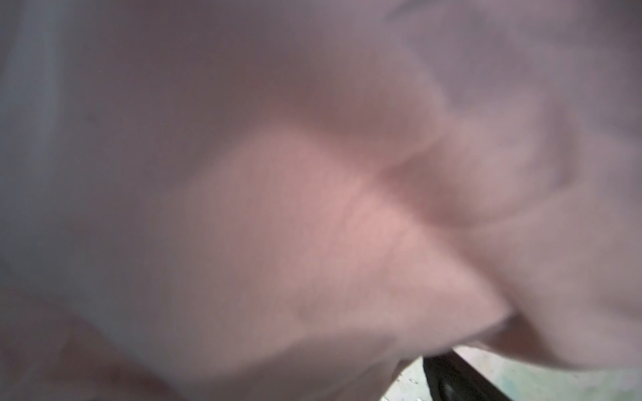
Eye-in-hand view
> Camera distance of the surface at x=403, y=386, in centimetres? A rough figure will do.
17 centimetres
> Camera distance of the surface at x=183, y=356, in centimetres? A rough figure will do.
11 centimetres
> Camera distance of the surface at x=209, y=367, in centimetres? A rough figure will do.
11 centimetres
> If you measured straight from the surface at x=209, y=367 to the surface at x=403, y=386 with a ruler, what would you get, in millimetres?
143 millimetres
